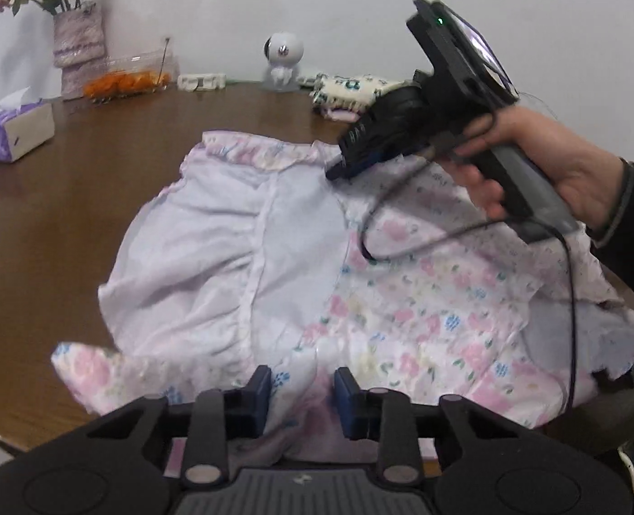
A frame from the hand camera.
Seen from the camera, which is farther off, the point at (170,159) or the table at pixel (55,204)?
Answer: The point at (170,159).
How far into the scene is the point at (139,80), counting from the camera?
Answer: About 0.575 m.
What distance is the point at (544,353) from the camera at?
Answer: About 0.208 m.
Report the point-to-point distance between the table at pixel (55,204) and the point at (311,49).
Answer: About 0.660 m.
How do the point at (311,49) and the point at (238,270) compare, which is closer to the camera?
Answer: The point at (238,270).
In three-dimensional space, how far apart are the point at (170,159) and the point at (238,270)?
Answer: About 0.218 m.
